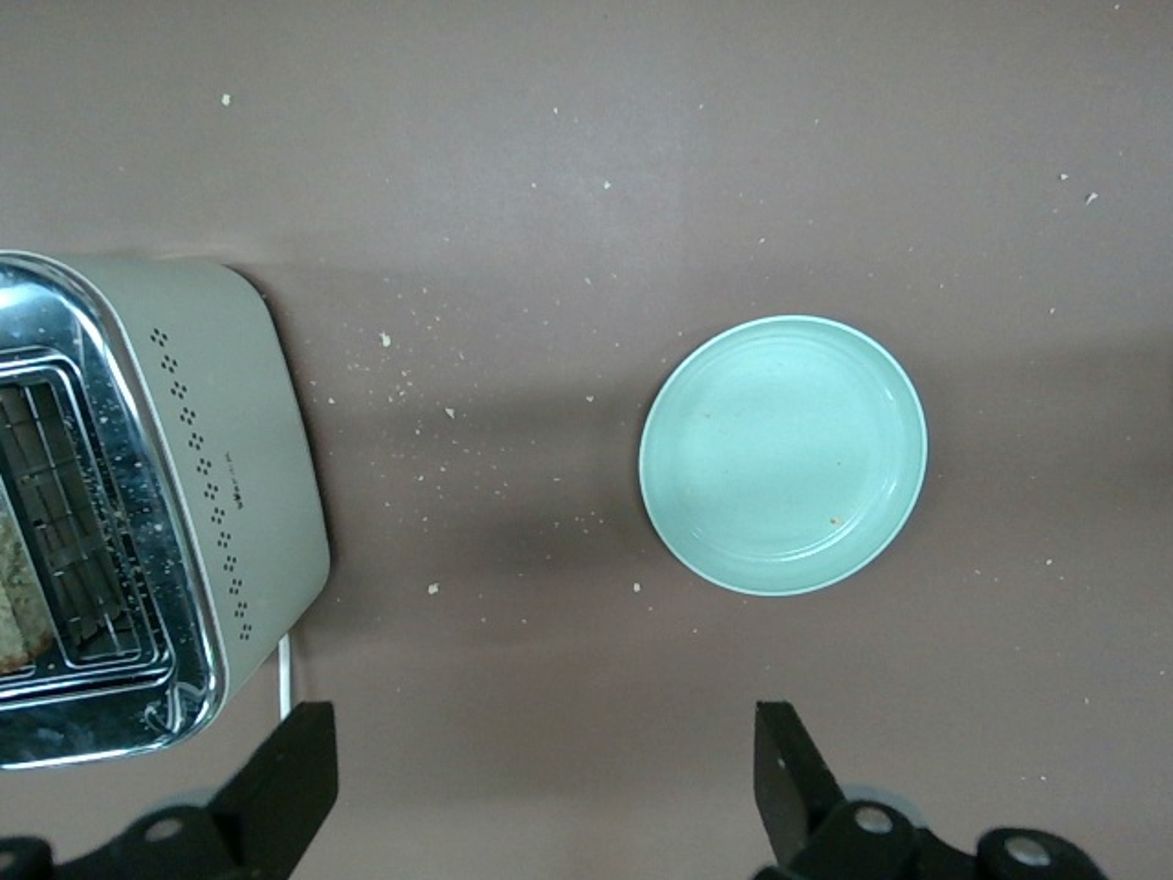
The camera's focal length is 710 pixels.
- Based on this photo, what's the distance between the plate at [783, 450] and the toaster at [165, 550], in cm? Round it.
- Approximately 38 cm.
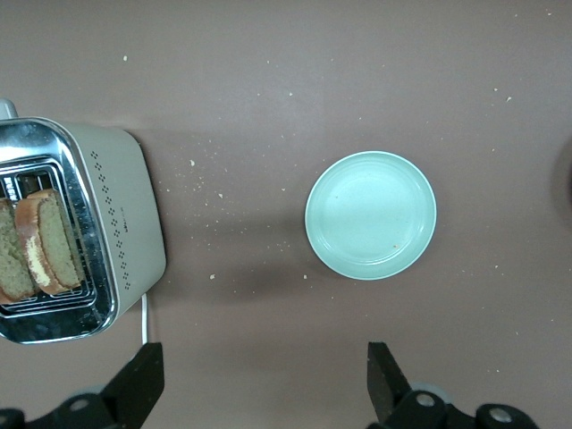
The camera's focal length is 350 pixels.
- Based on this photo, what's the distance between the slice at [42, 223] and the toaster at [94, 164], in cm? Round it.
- Approximately 9 cm.
